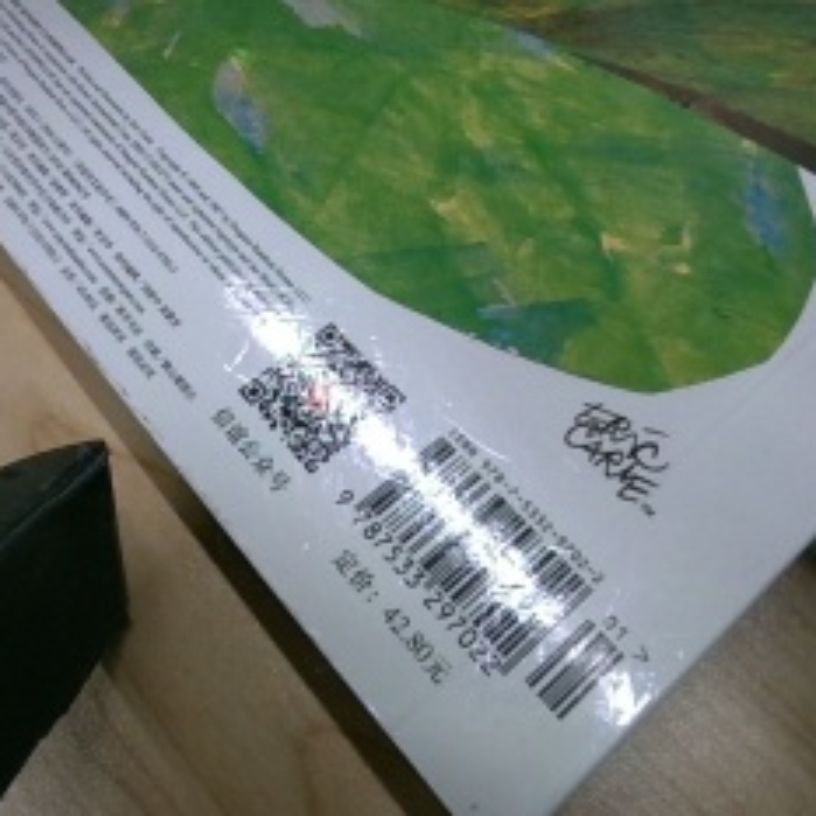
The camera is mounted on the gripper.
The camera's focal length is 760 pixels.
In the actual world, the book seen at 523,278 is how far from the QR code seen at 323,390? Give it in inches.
1.1 inches
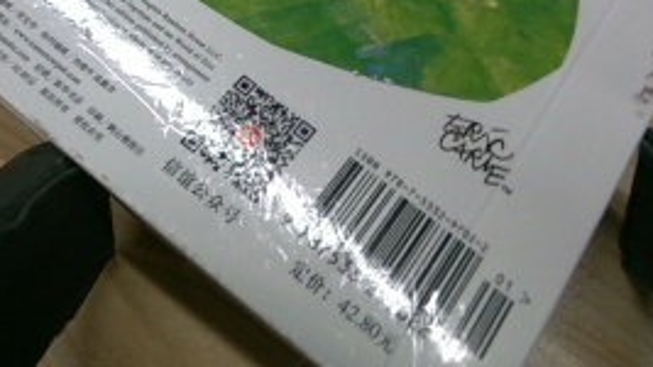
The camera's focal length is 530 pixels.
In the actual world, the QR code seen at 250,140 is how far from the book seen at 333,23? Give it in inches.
0.9 inches
